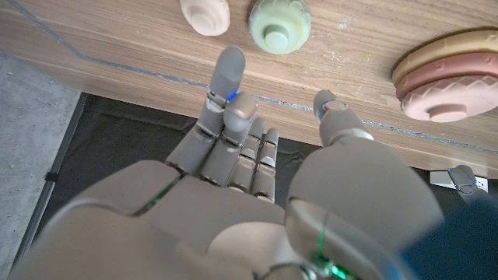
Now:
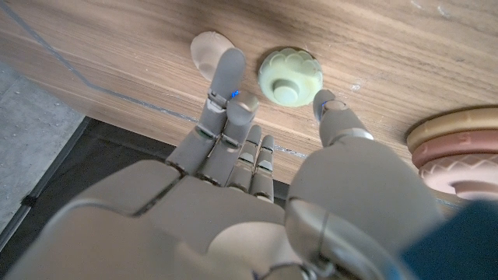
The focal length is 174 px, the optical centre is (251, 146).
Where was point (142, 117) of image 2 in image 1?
[138, 85]
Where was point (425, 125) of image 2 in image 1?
[407, 58]
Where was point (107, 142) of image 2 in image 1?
[109, 116]
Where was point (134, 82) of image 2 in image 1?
[126, 48]
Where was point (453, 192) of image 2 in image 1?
[428, 118]
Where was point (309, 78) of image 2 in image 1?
[297, 20]
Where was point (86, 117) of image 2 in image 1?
[82, 92]
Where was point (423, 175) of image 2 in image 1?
[403, 106]
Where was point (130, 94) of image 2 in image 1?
[124, 61]
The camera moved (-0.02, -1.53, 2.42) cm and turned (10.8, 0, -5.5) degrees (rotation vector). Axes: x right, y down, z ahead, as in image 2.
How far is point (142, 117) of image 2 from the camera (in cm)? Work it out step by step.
Same point in image 1: (138, 85)
Lens distortion: small, but non-square pixels can throw off triangulation
Estimated depth ≈ 41.6 cm
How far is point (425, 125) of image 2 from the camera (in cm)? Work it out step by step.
Same point in image 1: (407, 58)
Lens distortion: small, but non-square pixels can throw off triangulation
Estimated depth ≈ 17.6 cm
